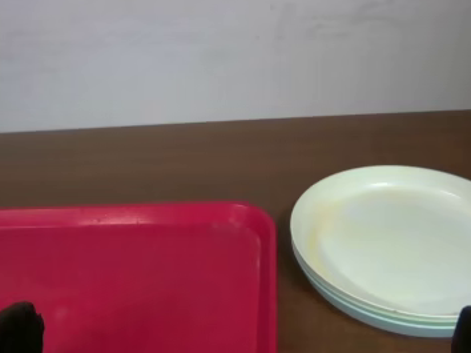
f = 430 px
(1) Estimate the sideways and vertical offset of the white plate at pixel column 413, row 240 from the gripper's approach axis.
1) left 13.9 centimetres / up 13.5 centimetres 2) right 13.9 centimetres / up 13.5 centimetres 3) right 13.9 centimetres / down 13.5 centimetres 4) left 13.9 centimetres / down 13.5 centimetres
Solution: 3
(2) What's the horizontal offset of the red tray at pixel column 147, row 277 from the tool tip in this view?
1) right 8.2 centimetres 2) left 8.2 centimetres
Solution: 2
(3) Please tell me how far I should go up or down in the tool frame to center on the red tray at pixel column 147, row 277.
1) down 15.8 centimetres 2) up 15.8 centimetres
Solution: 1
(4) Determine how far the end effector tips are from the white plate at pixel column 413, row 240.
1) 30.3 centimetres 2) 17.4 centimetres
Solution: 1
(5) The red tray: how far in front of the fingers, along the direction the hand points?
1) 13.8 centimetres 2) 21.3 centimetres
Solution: 2
